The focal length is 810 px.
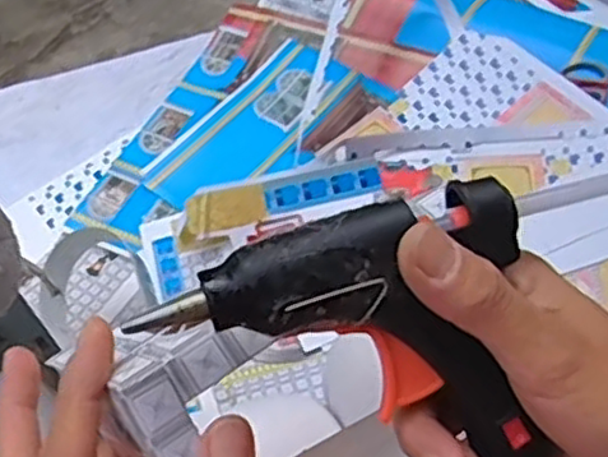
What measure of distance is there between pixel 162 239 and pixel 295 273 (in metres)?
0.897

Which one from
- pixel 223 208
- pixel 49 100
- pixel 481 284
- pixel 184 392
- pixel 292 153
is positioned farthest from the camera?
pixel 49 100

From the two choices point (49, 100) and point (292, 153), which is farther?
point (49, 100)

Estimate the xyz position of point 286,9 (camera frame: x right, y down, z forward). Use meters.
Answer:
(-0.028, -0.349, 1.310)

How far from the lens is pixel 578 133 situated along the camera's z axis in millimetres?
1112

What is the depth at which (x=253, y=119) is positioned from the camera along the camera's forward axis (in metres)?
1.231

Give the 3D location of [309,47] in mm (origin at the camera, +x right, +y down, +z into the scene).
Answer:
(8, -283, 1283)

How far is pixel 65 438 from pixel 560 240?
876 mm

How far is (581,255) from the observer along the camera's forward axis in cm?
102.7

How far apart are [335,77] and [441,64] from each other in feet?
0.530

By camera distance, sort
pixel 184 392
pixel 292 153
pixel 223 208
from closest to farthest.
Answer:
pixel 184 392
pixel 223 208
pixel 292 153

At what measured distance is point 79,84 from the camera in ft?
4.333

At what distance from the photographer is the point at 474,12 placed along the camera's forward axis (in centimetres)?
128.3

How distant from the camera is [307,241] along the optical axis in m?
0.243

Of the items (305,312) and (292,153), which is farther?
(292,153)

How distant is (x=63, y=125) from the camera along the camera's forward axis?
1.284 m

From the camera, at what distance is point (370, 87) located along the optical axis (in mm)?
1225

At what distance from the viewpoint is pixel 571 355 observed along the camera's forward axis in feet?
0.783

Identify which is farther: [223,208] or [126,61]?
[126,61]

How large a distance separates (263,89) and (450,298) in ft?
3.418

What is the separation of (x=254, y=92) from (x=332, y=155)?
18.1 centimetres

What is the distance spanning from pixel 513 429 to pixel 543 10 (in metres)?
1.124

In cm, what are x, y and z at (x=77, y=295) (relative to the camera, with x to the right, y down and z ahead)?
(-29.9, 8.9, 108.3)
